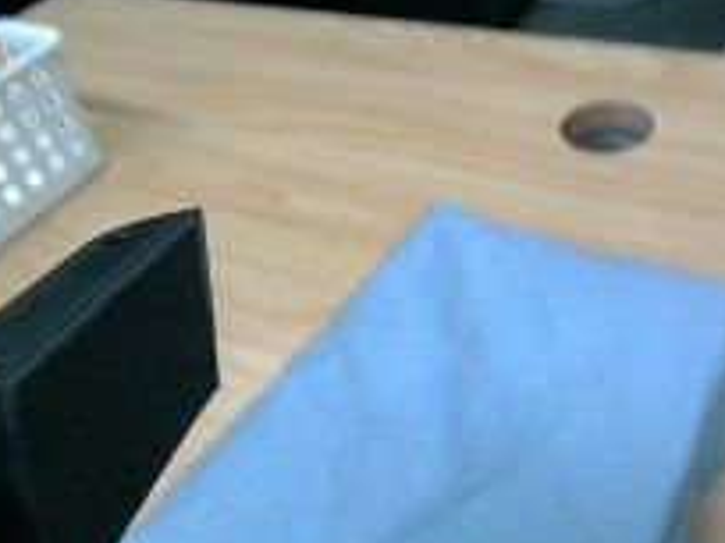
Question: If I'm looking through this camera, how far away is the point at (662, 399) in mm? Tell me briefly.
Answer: About 220 mm from the camera.

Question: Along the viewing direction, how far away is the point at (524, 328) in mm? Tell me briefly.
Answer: 260 mm from the camera.

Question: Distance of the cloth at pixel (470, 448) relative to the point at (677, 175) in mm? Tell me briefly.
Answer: Just about 200 mm.

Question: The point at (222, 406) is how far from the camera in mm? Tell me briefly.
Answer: 324 mm, roughly.

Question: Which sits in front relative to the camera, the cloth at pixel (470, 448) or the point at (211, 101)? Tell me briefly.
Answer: The cloth at pixel (470, 448) is nearer.

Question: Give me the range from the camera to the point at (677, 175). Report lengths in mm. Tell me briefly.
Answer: The depth is 358 mm.

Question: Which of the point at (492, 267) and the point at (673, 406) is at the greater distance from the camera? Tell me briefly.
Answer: The more distant is the point at (492, 267).

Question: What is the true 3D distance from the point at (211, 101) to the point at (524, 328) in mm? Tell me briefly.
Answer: That's roughly 329 mm.

